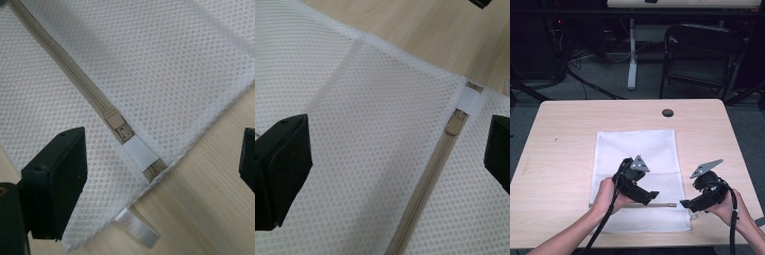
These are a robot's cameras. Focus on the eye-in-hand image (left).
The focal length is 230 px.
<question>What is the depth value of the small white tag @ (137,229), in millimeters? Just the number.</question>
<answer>157</answer>
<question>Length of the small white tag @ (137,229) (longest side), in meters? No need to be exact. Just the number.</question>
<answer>0.03</answer>
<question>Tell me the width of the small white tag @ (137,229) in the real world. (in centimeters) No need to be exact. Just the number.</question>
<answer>1</answer>
